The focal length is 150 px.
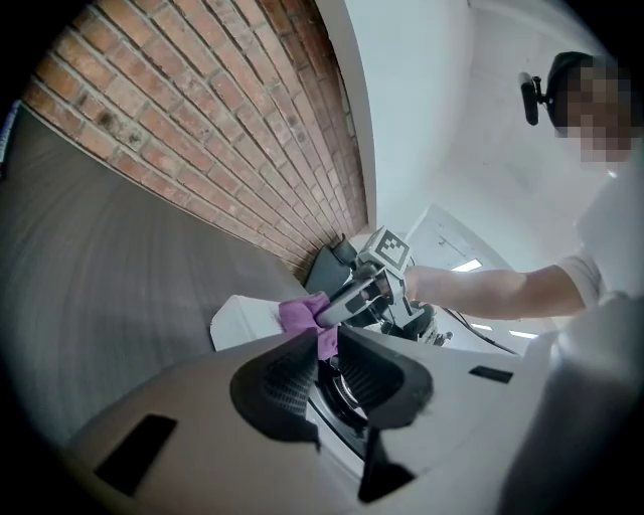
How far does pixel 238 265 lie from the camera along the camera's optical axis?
42.0cm

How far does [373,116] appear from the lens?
0.432 meters

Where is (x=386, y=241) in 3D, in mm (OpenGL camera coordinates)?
(97, 19, -229)

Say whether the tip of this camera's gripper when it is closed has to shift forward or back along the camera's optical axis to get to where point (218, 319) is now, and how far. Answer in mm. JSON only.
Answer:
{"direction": "forward", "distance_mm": 70}

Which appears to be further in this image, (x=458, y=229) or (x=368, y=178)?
(x=458, y=229)

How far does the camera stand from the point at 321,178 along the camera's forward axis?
68.2cm

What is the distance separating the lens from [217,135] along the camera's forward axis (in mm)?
299

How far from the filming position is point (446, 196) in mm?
1349

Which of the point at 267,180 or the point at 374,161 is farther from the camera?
the point at 374,161

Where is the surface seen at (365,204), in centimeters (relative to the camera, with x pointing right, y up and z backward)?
(32.6, 39.5, -116.7)

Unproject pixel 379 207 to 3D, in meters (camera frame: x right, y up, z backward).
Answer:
(0.393, 0.332, -1.034)

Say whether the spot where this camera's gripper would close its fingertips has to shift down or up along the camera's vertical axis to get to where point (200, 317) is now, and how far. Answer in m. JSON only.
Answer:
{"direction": "down", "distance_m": 0.047}

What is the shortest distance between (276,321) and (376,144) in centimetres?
73.1

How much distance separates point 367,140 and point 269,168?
0.427 metres

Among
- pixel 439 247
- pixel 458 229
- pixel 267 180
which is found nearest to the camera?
pixel 267 180

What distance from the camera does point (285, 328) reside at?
0.677 feet

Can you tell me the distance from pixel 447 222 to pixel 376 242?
179.3 centimetres

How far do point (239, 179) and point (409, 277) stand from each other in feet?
1.796

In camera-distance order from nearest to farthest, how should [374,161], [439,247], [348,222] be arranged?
1. [374,161]
2. [348,222]
3. [439,247]

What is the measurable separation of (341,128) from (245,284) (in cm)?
70.5

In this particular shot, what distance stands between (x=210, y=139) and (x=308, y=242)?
74.2 centimetres

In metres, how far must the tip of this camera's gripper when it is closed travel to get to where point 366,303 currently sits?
0.118

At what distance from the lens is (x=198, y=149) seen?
0.943ft

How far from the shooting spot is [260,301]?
217 mm

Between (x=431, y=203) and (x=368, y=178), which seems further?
(x=431, y=203)

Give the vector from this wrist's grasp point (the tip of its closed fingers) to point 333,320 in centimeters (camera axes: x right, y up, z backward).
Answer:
(0.4, -4.2, -9.7)

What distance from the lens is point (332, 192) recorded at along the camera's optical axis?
2.633ft
